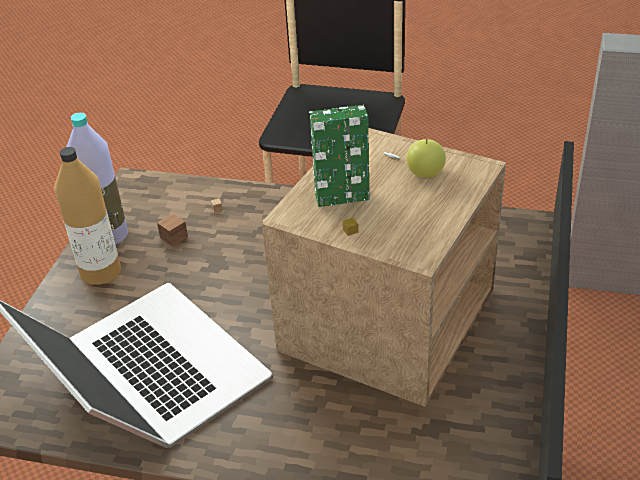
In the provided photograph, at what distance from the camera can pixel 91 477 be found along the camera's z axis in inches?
101.63

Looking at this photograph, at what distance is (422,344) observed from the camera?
1.512 m

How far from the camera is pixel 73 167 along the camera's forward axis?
68.67 inches

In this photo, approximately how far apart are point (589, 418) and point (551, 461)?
1.457m

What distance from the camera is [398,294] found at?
1467 mm

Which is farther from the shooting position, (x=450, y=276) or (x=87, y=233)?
(x=87, y=233)

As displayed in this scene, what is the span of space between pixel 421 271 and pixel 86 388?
583 millimetres

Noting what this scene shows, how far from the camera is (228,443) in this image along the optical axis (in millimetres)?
1568

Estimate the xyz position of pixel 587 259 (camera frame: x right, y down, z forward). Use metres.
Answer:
(0.891, 0.065, 2.990)

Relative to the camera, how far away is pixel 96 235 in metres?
1.827

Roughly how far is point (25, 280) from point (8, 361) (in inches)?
62.21

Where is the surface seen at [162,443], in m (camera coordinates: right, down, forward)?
(-0.271, 0.350, 1.544)

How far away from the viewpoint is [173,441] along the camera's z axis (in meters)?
1.564

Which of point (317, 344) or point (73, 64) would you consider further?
point (73, 64)

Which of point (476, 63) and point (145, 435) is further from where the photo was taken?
point (476, 63)

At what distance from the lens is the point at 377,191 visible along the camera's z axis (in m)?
1.584

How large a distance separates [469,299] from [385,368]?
0.954 ft
